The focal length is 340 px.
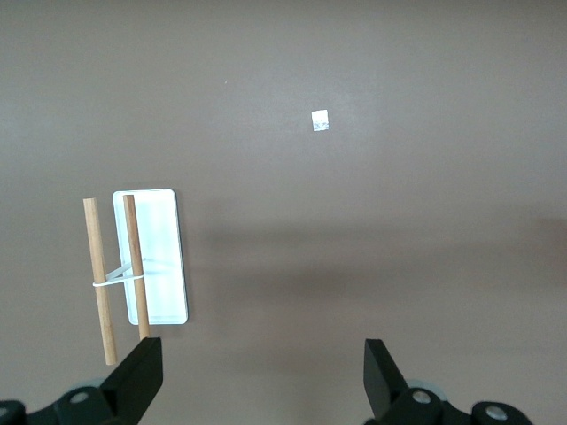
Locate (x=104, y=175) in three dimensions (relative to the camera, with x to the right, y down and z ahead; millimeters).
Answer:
(-310, -69, 581)

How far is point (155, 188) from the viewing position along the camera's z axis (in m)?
0.58

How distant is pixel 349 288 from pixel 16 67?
0.66 metres

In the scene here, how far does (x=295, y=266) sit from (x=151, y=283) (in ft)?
0.84

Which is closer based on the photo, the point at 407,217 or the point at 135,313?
the point at 407,217

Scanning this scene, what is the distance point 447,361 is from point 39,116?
0.82 meters

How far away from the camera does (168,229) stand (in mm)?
584

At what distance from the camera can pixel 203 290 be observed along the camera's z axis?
60.4 cm

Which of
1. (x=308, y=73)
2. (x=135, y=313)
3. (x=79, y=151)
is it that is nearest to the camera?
(x=308, y=73)

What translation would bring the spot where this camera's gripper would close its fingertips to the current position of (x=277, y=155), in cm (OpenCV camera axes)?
(-0.4, -16.2, 39.6)

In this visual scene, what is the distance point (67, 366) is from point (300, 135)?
1.991ft

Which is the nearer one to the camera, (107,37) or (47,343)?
(107,37)

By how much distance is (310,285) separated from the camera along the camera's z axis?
1.943ft

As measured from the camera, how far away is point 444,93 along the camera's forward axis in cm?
53.3

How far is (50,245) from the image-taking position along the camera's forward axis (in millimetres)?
605

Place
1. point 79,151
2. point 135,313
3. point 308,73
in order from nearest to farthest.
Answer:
1. point 308,73
2. point 79,151
3. point 135,313

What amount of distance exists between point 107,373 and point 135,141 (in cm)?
43.4

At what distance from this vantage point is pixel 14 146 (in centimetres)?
58.1

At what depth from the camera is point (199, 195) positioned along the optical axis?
57.7cm

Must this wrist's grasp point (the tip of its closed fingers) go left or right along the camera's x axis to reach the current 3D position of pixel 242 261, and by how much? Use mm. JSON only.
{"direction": "left", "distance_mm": 65}

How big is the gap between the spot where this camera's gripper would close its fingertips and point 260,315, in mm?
456

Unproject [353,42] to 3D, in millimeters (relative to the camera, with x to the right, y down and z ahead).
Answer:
(103, -268, 528)

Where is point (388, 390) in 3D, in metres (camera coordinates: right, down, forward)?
(0.034, 0.058, 0.114)

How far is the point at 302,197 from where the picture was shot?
0.57 metres

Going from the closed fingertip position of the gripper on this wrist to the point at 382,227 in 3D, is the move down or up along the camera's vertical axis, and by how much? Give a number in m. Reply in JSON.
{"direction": "up", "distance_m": 0.043}

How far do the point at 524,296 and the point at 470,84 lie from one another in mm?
363

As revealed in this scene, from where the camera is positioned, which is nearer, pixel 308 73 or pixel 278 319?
pixel 308 73
